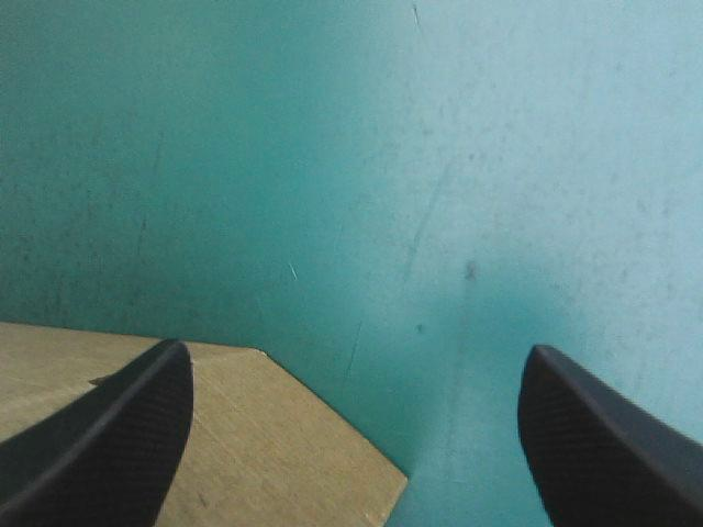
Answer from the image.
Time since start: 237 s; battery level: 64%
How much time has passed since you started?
237 s

What distance separates the counter at column 439, row 164 from the camera?
Its depth is about 276 millimeters.

Which sits further from the lens, point column 664, row 199 or point column 143, row 46?
Point column 143, row 46 is deeper.

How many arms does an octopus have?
Eight arms

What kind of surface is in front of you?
It is a flat blue-green surface with scuffs and dark marks.

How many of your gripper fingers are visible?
Two

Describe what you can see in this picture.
A flat brown piece that looks like cardboard or wood lies at the lower left on a scuffed teal surface, with black gripper fingers at the bottom of the view.

